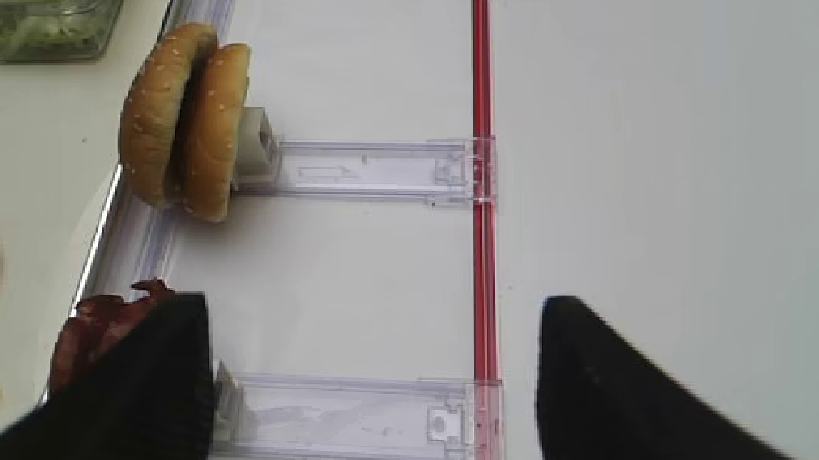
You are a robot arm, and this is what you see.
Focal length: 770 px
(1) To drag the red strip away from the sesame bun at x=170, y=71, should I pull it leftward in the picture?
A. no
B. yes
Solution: A. no
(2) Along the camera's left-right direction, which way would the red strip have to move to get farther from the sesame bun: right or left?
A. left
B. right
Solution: B. right
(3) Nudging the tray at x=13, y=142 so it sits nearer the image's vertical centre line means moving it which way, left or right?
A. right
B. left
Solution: A. right
